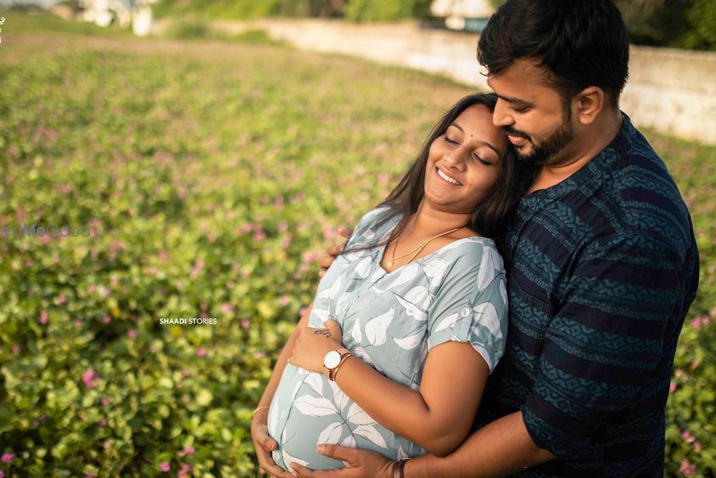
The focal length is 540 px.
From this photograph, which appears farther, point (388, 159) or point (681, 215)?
point (388, 159)

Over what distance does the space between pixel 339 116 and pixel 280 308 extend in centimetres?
714

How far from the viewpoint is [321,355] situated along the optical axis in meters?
1.48

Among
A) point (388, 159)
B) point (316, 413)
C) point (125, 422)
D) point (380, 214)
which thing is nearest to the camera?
point (316, 413)

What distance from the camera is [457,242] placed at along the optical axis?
149 centimetres

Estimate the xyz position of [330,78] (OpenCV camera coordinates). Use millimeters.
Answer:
(-766, -4409, 15015)

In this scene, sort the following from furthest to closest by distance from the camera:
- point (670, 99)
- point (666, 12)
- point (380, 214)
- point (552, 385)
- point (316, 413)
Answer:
point (666, 12), point (670, 99), point (380, 214), point (316, 413), point (552, 385)

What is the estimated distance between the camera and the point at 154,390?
2765mm

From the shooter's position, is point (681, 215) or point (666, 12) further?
point (666, 12)

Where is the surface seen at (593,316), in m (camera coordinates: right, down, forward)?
(0.49, 0.16, 1.14)

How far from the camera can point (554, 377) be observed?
1.18m

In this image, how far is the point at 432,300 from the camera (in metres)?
1.43

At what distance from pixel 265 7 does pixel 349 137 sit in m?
29.5

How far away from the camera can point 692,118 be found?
11007mm

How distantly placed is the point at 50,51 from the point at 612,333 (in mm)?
17731

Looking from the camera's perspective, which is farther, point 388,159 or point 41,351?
point 388,159

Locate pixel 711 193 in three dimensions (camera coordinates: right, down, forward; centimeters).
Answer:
(430, -55, 674)

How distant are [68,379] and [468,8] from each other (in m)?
29.2

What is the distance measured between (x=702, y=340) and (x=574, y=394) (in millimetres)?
2873

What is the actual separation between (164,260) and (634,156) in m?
3.50

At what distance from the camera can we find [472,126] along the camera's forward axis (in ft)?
5.34

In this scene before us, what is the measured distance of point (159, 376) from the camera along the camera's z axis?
2.88 metres

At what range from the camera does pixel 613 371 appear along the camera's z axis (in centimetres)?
113
